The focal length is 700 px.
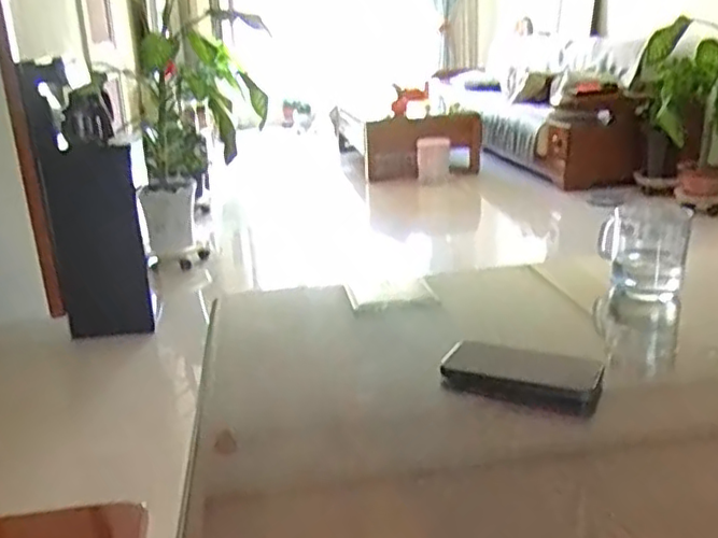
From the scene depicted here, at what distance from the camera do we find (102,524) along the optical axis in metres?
0.939

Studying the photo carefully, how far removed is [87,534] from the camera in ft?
3.061

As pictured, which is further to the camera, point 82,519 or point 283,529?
point 82,519

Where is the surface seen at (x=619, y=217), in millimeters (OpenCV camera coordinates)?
(323, -63, 871)

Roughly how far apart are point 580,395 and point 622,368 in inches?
12.95

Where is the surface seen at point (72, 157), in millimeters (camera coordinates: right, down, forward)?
(-1056, -411, 2597)

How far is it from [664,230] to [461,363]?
0.319 meters

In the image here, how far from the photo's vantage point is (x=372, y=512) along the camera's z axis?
2.316 ft

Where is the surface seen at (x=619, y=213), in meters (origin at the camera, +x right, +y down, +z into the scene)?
(0.321, -0.068, 0.868)

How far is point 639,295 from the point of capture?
2.845 ft

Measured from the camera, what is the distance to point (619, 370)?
3.073 feet

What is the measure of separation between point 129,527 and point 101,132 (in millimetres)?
1930

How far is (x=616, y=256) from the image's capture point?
892 mm

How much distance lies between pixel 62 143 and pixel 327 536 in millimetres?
2202

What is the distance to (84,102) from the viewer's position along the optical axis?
2.543 metres

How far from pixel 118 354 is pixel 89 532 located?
64.14 inches

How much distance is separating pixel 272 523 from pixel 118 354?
196.1cm

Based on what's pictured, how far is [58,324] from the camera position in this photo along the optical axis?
7.729ft

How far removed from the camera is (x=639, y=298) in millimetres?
866
